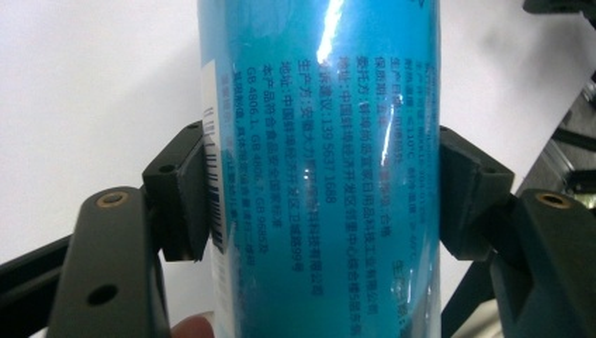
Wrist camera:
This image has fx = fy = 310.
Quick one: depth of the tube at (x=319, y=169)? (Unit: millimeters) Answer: 65 millimeters
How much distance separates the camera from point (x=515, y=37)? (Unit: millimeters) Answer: 305 millimeters
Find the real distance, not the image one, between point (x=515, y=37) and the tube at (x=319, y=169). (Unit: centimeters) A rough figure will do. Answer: 35 centimeters
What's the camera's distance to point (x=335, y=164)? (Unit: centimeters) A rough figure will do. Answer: 6 centimeters
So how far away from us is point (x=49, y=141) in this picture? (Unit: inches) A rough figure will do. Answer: 7 inches
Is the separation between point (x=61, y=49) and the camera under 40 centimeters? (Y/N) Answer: Y
